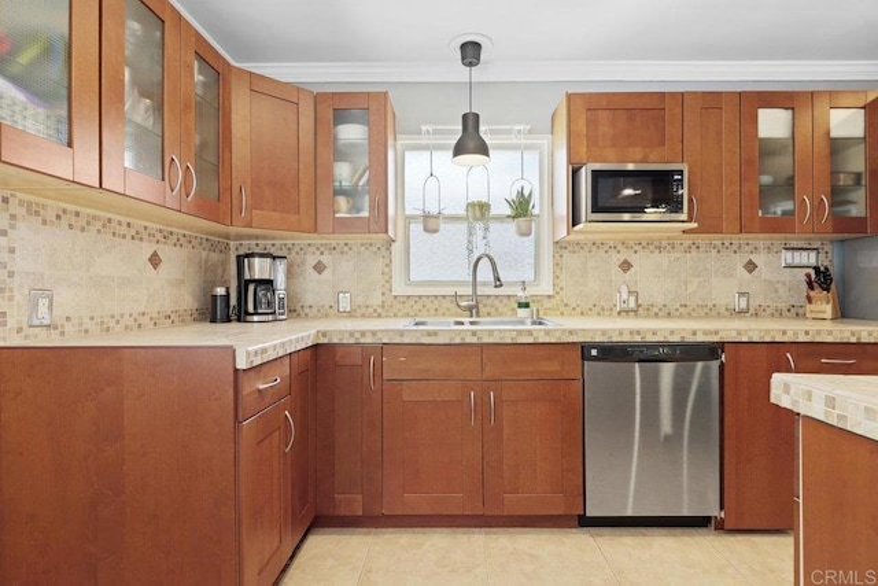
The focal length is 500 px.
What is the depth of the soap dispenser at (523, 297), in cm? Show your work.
Opposite edges: (522, 280), (526, 318)
Actual size: about 21.5 cm
Size in the image = sqrt((526 - 522)^2 + (318 - 280)^2) = 38 px
Distance from the camera = focal length * actual size / size in the image = 500 * 21.5 / 38 = 282.9 cm
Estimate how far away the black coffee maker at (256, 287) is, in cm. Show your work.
Opposite edges: (254, 252), (256, 321)
Actual size: about 35.3 cm
Size in the image = sqrt((256 - 254)^2 + (321 - 252)^2) = 69 px
Distance from the camera = focal length * actual size / size in the image = 500 * 35.3 / 69 = 255.8 cm
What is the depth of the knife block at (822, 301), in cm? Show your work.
Opposite edges: (834, 283), (833, 319)
Actual size: about 19.5 cm
Size in the image = sqrt((834 - 833)^2 + (319 - 283)^2) = 36 px
Distance from the camera = focal length * actual size / size in the image = 500 * 19.5 / 36 = 270.8 cm
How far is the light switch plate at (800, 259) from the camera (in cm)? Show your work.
Opposite edges: (781, 257), (819, 258)
Actual size: about 22.0 cm
Size in the image = sqrt((819 - 781)^2 + (258 - 257)^2) = 38 px
Distance from the camera = focal length * actual size / size in the image = 500 * 22.0 / 38 = 289.5 cm
